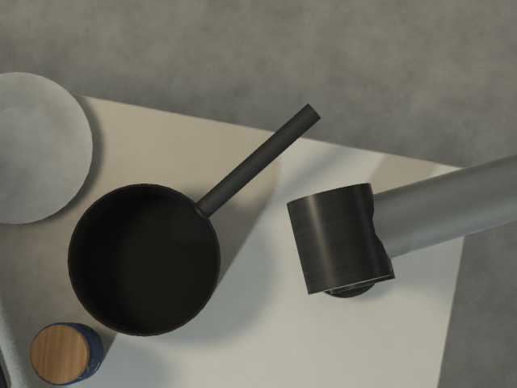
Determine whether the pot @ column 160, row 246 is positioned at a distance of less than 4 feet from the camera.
no
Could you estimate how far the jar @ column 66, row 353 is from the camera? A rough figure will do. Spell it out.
five feet
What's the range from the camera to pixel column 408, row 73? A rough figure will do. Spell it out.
eight feet
